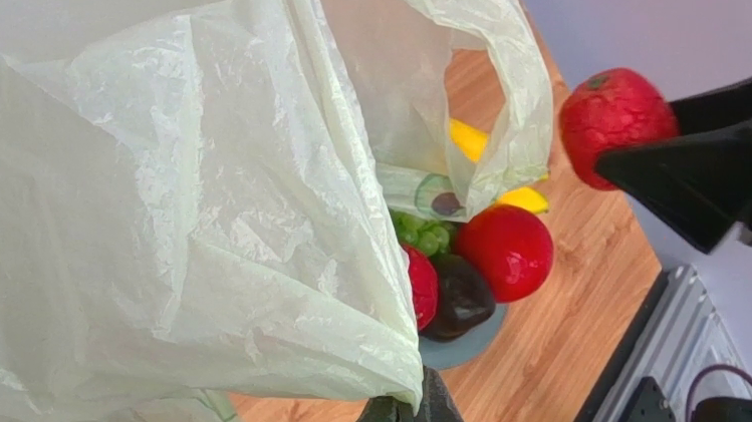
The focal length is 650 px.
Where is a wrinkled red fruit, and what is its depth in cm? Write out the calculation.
Position in the image: (612, 118)
Edges: (570, 161), (654, 86)
Span in the image = sqrt((654 - 570)^2 + (161 - 86)^2) = 113 px
Actual span: about 6.3 cm
Depth = focal length * actual span / span in the image = 650 * 6.3 / 113 = 36.2 cm
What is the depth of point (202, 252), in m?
0.125
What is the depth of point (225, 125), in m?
0.124
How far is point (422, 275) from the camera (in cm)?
41.2
